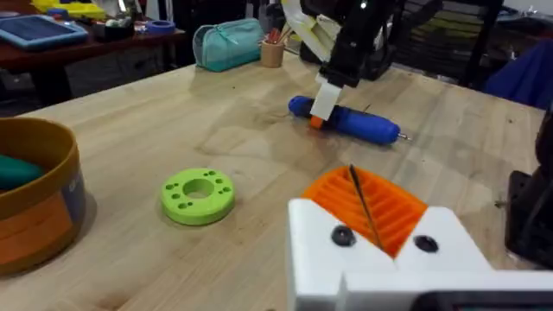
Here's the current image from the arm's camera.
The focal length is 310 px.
**Question:** Tell me which of the spot at pixel (85, 109) and the spot at pixel (153, 290) is more distant from the lens.
**Answer:** the spot at pixel (85, 109)

**Question:** Can you measure the spot at pixel (474, 22) to the spot at pixel (85, 109)?
**Answer:** 153.4 cm

**Question:** Depth of the spot at pixel (87, 104) from the viewer?
**Answer:** 56.4 cm

**Question:** How far is the spot at pixel (354, 63) from me, looking through this camera?
**Answer:** 46.5 cm

**Question:** Which object, the spot at pixel (149, 34) or the spot at pixel (474, 22), has more distance to the camera?
**Answer:** the spot at pixel (474, 22)

**Question:** If I'm looking through this camera, how far away is the spot at pixel (505, 85)?
**Answer:** 121.2 cm

**Question:** how far is it the spot at pixel (505, 85) to the spot at pixel (149, 34)
**Answer:** 136.3 cm

